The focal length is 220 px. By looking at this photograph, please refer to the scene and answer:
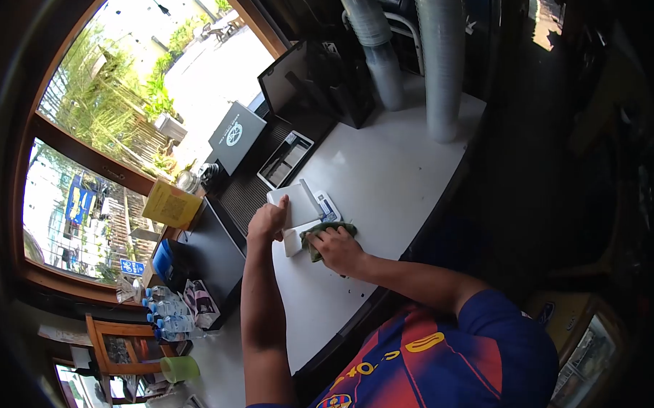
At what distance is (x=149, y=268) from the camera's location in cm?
61.7

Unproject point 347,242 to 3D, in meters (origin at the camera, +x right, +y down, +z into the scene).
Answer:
(0.045, 0.085, 0.491)

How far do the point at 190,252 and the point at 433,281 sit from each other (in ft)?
2.613

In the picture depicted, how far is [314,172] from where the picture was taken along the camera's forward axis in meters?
0.700

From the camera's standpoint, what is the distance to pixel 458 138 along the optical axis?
0.546 m

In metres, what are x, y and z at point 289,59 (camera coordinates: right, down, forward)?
(-0.119, -0.456, 0.585)

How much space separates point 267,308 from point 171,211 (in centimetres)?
56.3

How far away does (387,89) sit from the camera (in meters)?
0.581

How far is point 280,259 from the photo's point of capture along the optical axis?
66.4 cm

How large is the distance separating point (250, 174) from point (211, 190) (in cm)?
20.0

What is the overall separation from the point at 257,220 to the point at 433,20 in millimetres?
527

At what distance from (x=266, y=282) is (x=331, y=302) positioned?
23.3 cm

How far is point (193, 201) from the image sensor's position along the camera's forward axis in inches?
27.88

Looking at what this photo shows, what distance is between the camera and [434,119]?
50.3 cm

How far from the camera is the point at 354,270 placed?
1.473 ft

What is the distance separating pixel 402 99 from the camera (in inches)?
24.95

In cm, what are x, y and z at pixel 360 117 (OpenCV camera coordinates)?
(10.8, -27.7, 66.9)

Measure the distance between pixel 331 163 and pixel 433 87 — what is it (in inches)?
15.28
